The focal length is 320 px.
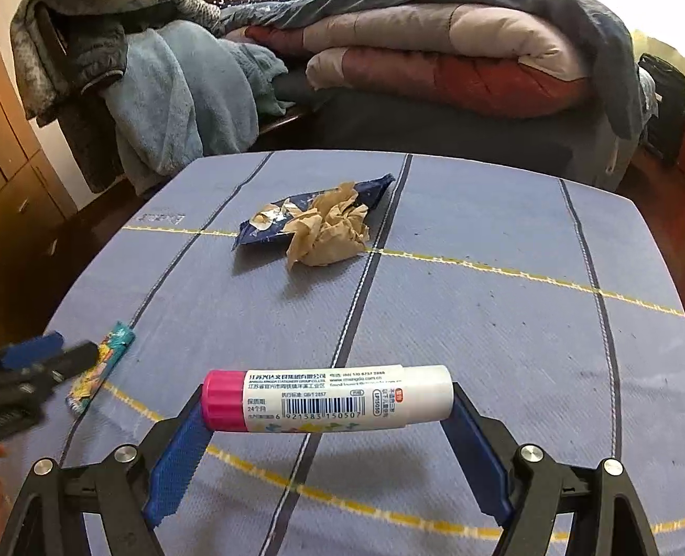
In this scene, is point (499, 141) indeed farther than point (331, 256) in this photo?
Yes

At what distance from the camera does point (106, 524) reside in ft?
0.121

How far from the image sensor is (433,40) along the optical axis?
36.4 centimetres

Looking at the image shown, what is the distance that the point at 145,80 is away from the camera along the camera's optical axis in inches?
16.20

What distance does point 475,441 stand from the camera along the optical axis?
3.11 inches

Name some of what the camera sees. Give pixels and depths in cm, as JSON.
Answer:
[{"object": "bed", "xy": [437, 60], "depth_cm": 38.6}, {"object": "pink-capped glue stick", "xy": [332, 398], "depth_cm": 9.6}]

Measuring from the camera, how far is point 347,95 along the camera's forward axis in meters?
0.570

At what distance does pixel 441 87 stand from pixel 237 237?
0.369 m

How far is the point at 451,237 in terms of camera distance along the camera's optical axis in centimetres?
22.4

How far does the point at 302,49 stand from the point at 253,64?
0.154 m

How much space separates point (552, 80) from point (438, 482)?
1.337ft

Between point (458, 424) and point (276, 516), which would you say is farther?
point (276, 516)

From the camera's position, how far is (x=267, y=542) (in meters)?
0.106

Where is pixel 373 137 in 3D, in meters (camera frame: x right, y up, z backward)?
(0.062, 0.272, -0.579)

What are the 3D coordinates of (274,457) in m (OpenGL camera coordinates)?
(-0.033, -0.087, -0.136)

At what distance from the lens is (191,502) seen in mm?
119

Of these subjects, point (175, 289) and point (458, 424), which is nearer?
point (458, 424)

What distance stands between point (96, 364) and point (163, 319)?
6.4 centimetres
